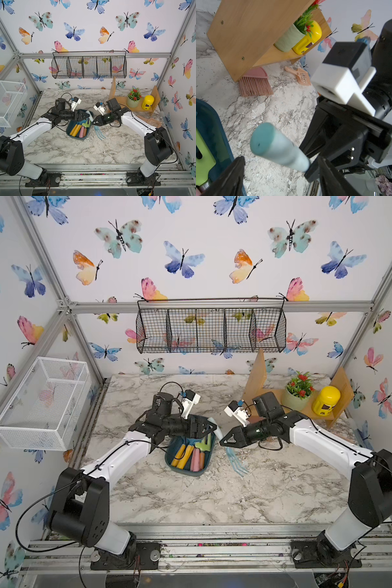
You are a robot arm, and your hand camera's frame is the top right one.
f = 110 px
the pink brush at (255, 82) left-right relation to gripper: left
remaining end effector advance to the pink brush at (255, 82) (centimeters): 28
